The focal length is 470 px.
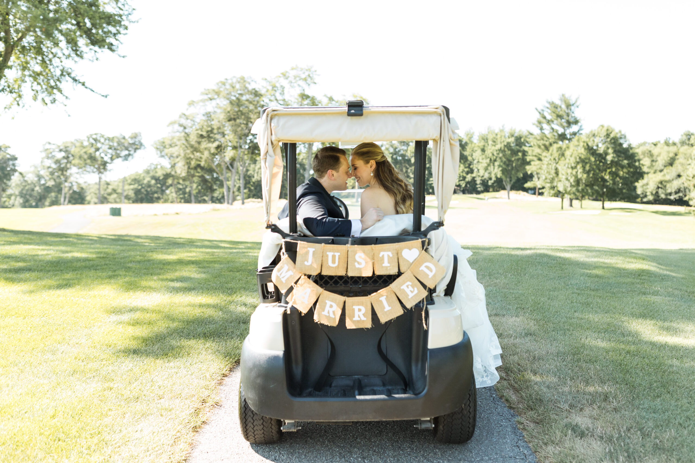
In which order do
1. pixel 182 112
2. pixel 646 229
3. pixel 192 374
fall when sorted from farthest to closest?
pixel 182 112
pixel 646 229
pixel 192 374

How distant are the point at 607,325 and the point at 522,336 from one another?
98cm

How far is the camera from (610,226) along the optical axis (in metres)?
24.4

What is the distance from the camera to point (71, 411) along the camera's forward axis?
2805 millimetres

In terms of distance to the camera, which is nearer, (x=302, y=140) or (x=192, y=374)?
(x=302, y=140)

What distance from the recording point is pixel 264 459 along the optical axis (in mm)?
2426

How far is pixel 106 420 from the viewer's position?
8.96ft

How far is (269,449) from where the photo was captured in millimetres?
2521

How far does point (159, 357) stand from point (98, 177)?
227 feet

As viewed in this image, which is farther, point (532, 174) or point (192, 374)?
point (532, 174)

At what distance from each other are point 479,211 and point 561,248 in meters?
23.7

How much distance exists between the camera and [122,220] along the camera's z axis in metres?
29.8

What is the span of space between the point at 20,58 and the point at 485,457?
17.1 m

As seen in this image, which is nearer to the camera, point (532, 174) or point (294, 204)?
point (294, 204)

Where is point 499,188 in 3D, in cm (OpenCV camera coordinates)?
(2031, -574, 6219)

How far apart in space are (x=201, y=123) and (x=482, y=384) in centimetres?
4110

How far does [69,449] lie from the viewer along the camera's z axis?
2.42 meters

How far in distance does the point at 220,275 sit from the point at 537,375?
466cm

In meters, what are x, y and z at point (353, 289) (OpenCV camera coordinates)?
(0.03, 0.29, 2.34)

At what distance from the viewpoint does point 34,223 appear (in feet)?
95.6

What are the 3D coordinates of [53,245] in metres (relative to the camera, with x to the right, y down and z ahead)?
(-5.96, 0.29, 9.43)

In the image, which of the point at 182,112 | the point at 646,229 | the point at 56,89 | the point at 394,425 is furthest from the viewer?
the point at 182,112

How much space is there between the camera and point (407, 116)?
2.30 meters
